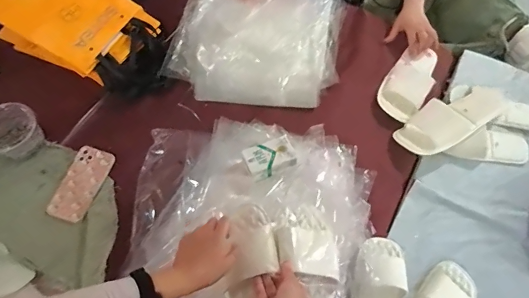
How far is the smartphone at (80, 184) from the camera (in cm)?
81.0
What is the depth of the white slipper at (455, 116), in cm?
89.4
